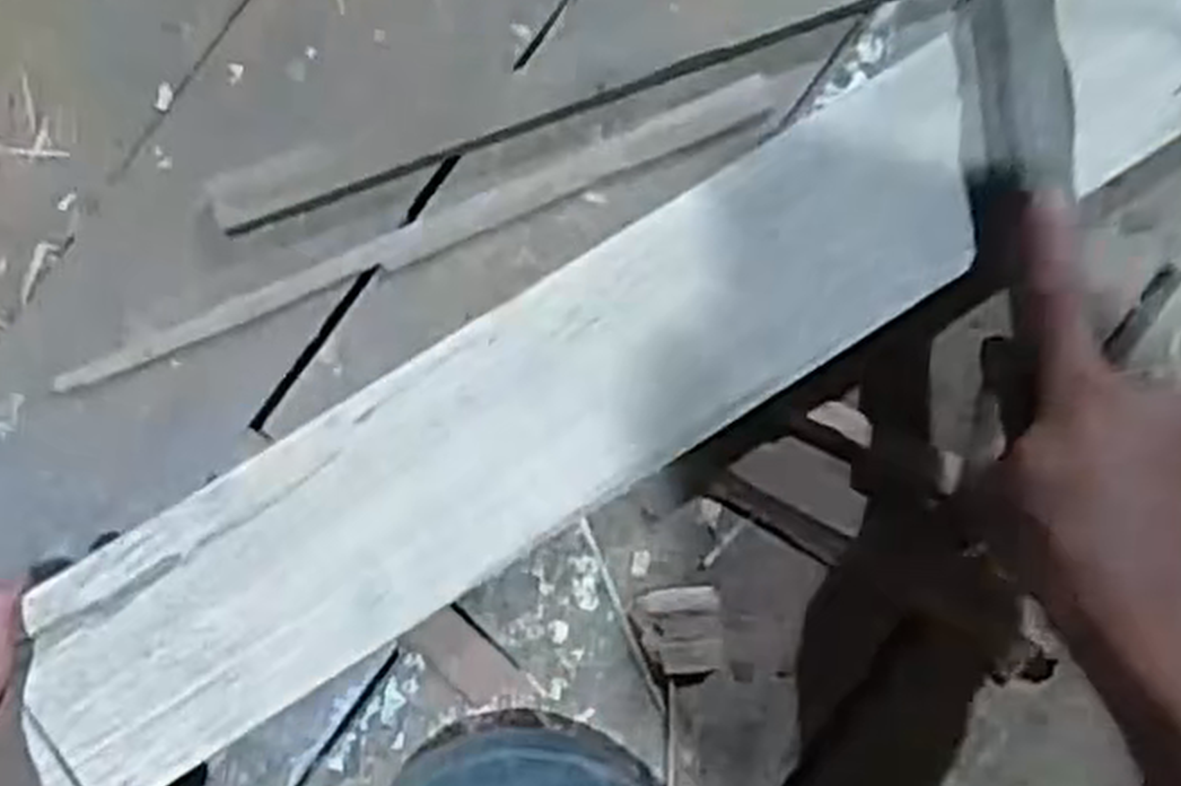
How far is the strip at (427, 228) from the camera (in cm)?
49.7
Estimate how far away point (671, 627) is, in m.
0.507
